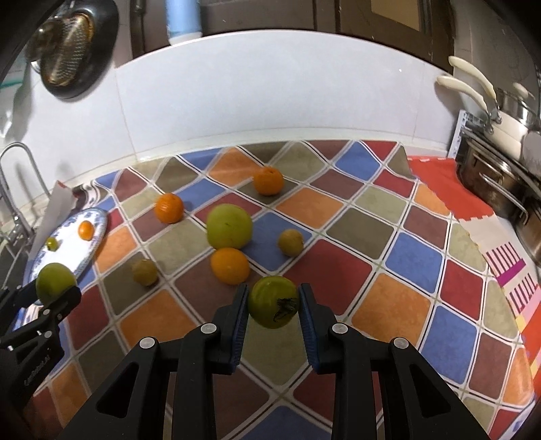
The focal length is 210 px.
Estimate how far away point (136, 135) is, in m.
0.305
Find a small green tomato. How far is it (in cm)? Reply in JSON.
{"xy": [273, 301], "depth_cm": 10.0}
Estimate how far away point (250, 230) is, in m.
0.207
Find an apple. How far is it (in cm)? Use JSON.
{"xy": [290, 241], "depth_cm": 20.3}
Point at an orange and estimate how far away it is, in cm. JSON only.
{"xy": [230, 265], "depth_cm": 17.8}
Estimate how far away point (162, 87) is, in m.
0.254
